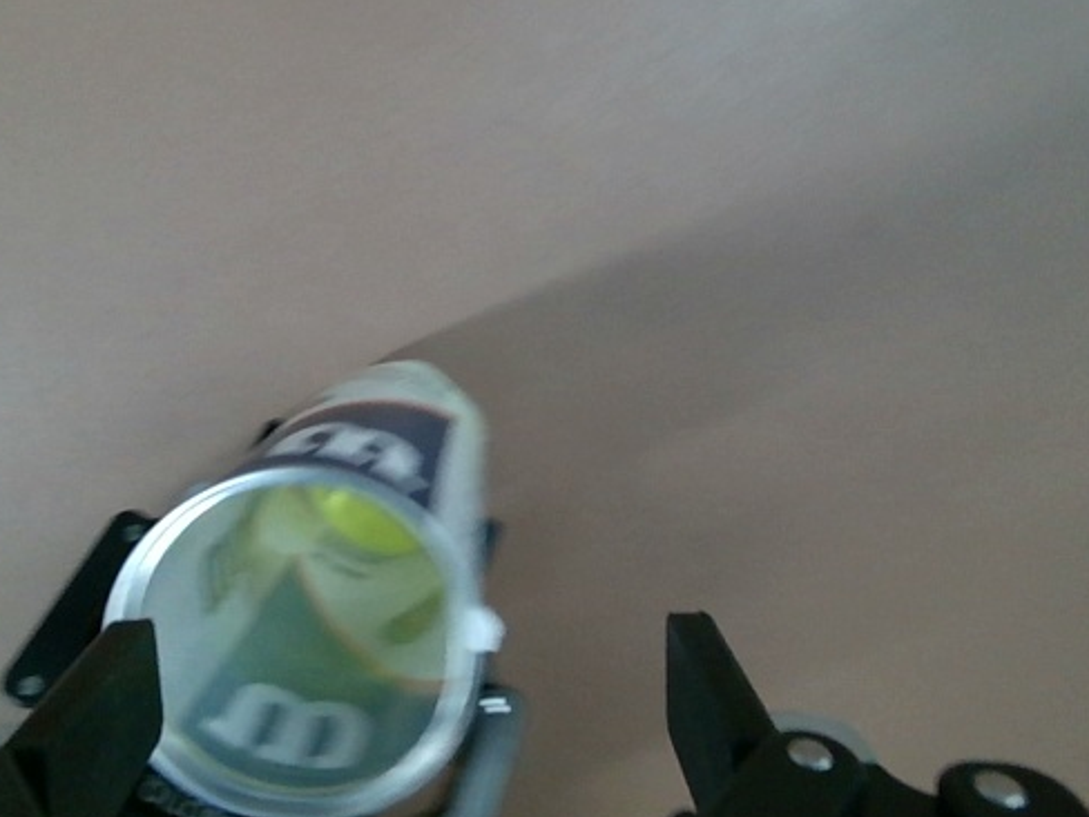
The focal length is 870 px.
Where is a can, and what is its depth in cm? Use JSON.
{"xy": [311, 590], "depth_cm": 25.7}
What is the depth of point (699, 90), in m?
0.367
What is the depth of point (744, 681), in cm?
12.3
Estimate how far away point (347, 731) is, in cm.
22.0
